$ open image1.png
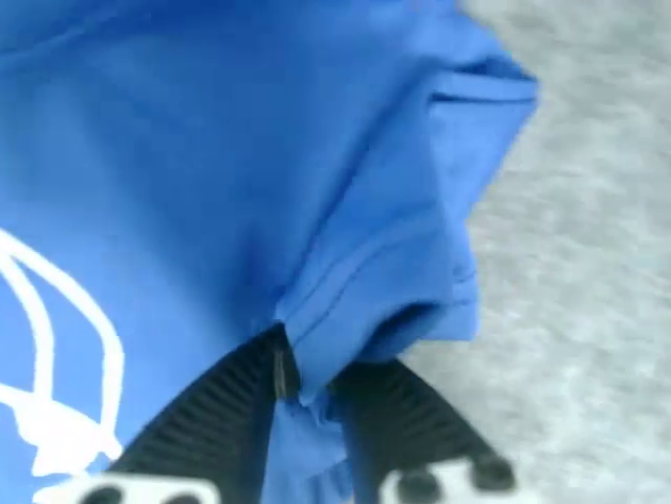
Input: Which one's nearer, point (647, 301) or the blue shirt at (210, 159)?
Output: The blue shirt at (210, 159).
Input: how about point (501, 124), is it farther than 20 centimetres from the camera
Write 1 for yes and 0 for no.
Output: 0
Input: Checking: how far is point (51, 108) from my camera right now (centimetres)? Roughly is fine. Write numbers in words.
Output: Eleven centimetres.
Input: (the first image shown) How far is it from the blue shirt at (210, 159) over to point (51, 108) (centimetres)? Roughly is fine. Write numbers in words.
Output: Four centimetres.
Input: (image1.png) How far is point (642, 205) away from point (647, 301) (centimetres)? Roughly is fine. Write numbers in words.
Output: Three centimetres.
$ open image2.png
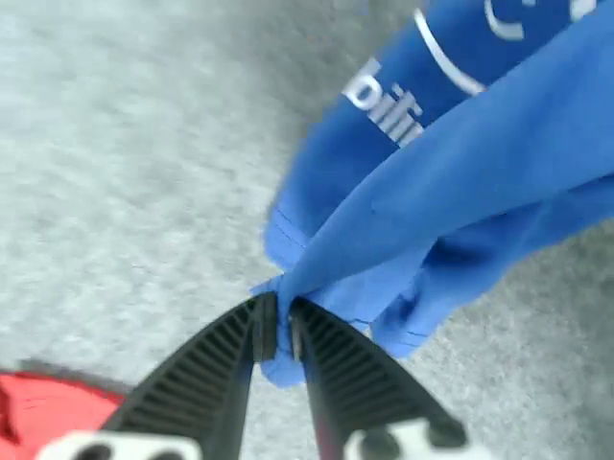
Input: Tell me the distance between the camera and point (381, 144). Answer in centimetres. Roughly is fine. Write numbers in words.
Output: Twenty centimetres.
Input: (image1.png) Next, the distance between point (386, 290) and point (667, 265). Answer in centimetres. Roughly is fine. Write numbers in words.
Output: Eight centimetres.
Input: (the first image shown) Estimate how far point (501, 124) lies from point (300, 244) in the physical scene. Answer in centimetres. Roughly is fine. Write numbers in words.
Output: Six centimetres.
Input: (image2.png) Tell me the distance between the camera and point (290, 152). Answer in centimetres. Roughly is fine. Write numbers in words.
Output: Twenty-one centimetres.
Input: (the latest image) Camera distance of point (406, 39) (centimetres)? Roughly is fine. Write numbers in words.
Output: Nineteen centimetres.
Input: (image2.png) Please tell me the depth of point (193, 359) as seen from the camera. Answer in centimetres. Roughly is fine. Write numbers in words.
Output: Ten centimetres.
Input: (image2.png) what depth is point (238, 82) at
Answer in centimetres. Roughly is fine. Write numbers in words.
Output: Twenty centimetres.
